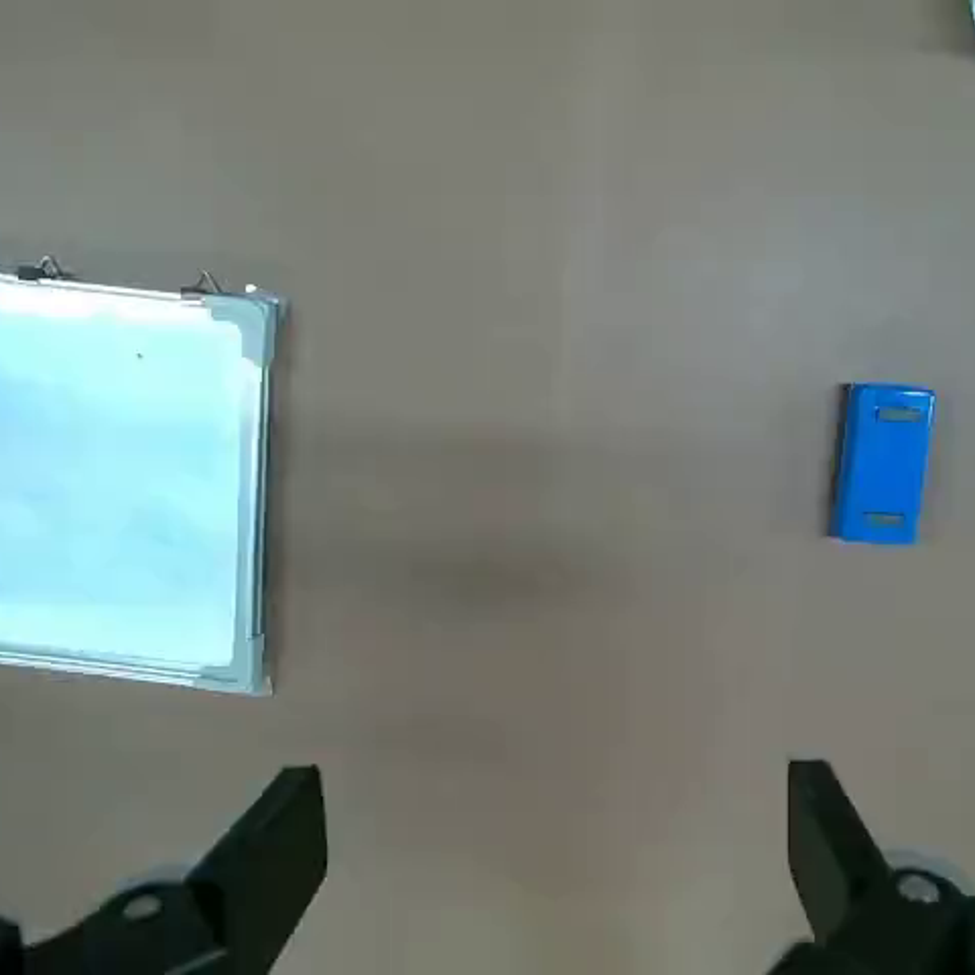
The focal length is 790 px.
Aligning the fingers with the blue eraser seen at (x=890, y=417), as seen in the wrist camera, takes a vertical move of 6.0 cm up.
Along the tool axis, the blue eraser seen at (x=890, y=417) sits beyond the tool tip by 38.2 cm.
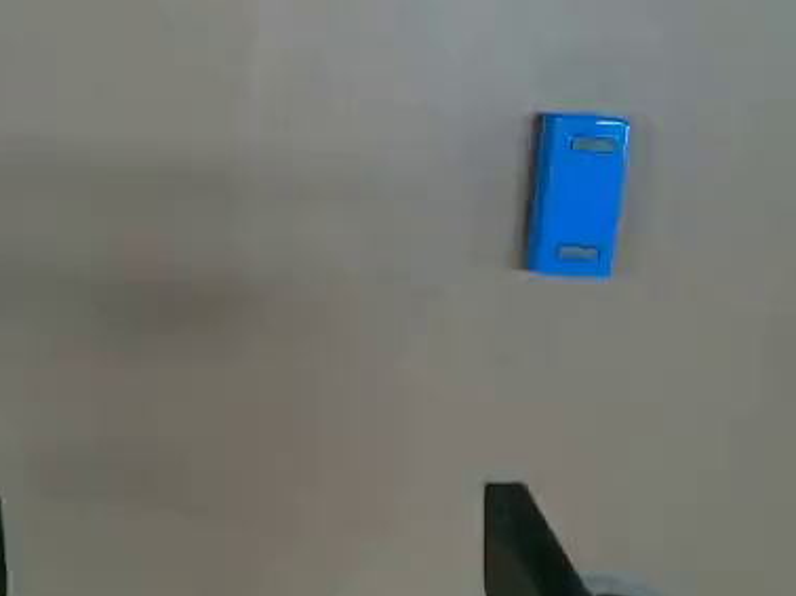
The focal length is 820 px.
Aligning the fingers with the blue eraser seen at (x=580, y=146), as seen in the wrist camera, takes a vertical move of 4.8 cm up.
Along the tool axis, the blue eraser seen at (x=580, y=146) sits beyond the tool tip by 38.7 cm.
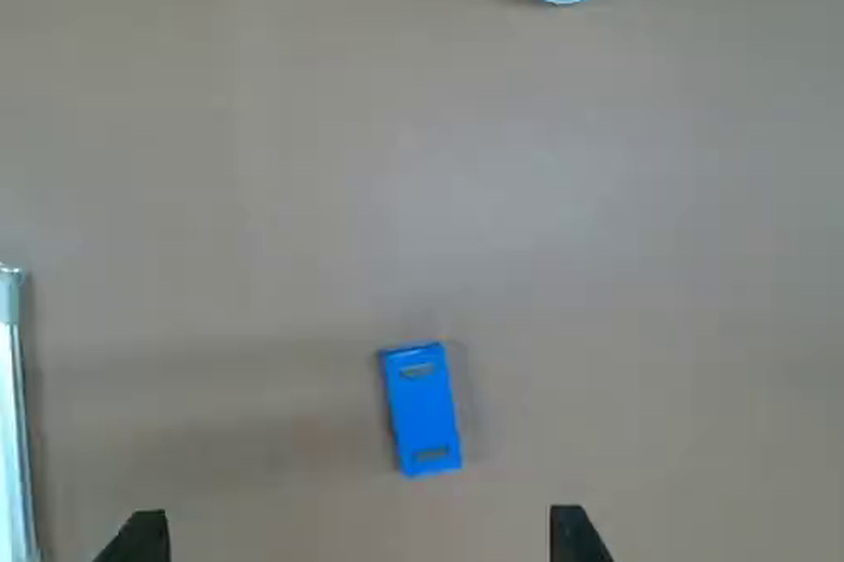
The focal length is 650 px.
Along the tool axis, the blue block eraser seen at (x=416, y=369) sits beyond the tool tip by 38.9 cm.
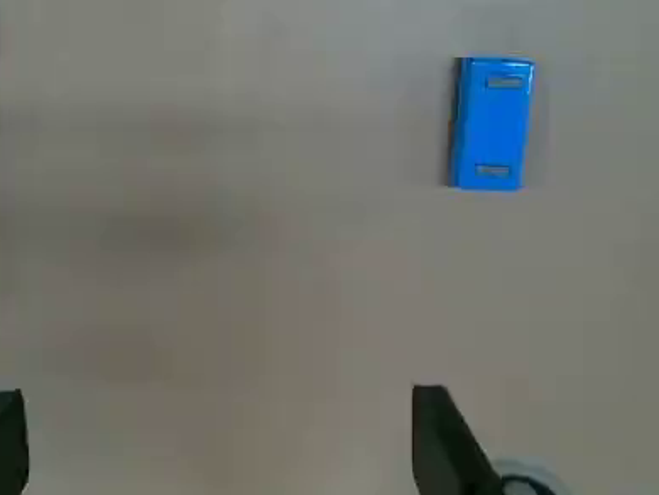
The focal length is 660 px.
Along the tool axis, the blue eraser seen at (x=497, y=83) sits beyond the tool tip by 38.0 cm.
